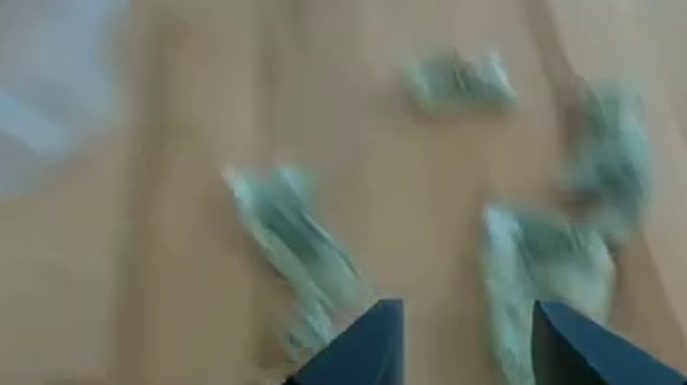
**Question:** The spot at pixel (523, 215) or the spot at pixel (568, 38), which one's closer?
**Answer:** The spot at pixel (523, 215).

**Question:** Tell me how far into the scene the spot at pixel (630, 90) sits, measured from the camera. (in mm)
**Answer:** Roughly 269 millimetres.

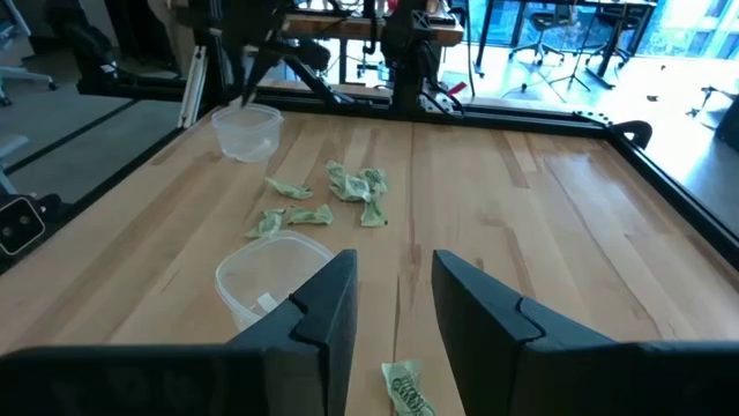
**Question:** The spot at pixel (28, 73) or the spot at pixel (139, 185), which one's closer?
**Answer:** The spot at pixel (139, 185).

**Question:** Tell me how far into the scene the spot at pixel (318, 61) sits, measured from the camera. (in mm)
**Answer:** Roughly 474 millimetres.

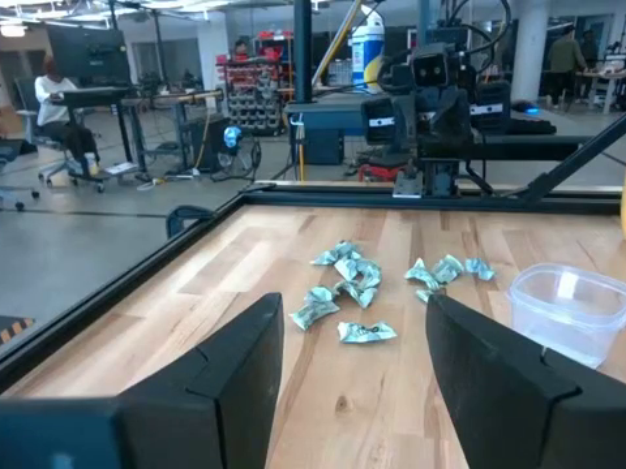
**Question:** The spot at pixel (247, 233) or the spot at pixel (125, 199), which one's closer?
**Answer:** The spot at pixel (247, 233).

**Question:** Tell me how far into the scene the spot at pixel (407, 356) sits, measured from the camera. (in mm)
**Answer:** Roughly 329 millimetres.

